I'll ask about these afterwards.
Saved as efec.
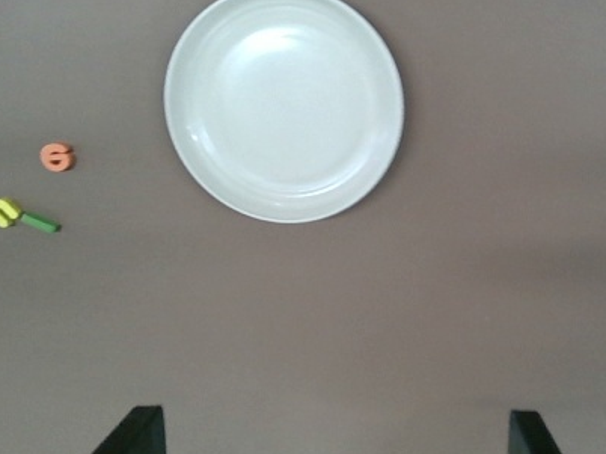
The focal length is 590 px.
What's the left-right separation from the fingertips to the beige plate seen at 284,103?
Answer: Roughly 69 mm left.
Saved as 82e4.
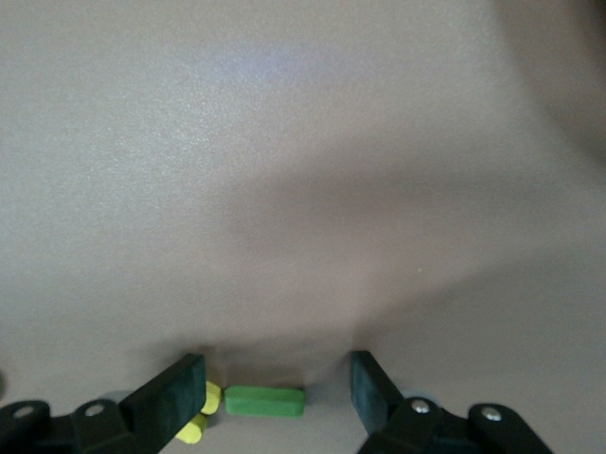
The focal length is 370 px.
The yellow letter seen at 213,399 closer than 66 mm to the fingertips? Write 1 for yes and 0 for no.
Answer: 1
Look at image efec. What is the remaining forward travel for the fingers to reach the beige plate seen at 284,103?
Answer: 357 mm.
